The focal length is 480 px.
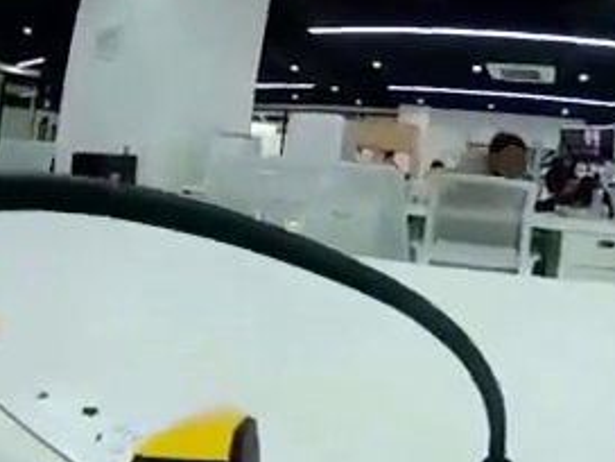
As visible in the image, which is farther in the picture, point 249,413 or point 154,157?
point 154,157

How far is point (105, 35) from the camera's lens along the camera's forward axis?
2.661m

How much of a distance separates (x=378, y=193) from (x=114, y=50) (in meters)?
2.339

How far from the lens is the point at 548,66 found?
393.8cm

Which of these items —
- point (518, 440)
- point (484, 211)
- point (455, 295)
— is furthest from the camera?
point (484, 211)

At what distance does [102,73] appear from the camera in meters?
2.673

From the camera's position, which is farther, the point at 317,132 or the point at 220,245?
the point at 317,132

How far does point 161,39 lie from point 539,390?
2.676 meters

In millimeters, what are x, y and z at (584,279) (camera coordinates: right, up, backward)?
(1130, -224, -1733)

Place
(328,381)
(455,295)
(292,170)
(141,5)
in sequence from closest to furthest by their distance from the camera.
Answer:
(328,381)
(455,295)
(292,170)
(141,5)

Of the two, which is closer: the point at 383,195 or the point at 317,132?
the point at 383,195

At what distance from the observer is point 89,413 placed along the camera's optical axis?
0.769ft

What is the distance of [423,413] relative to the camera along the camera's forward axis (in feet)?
0.867

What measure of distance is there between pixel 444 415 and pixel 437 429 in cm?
1.6

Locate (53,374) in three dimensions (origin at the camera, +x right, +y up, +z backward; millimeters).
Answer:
(-170, -93, -269)

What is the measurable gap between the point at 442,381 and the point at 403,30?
4.598 meters

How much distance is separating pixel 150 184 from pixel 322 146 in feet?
3.416

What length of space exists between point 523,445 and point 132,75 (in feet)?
9.195

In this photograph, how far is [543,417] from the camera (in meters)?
0.247

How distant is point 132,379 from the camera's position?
11.19 inches

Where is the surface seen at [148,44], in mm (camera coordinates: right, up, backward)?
(-975, 1021, -2512)

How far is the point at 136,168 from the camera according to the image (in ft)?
8.487

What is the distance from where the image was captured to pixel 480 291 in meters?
0.573
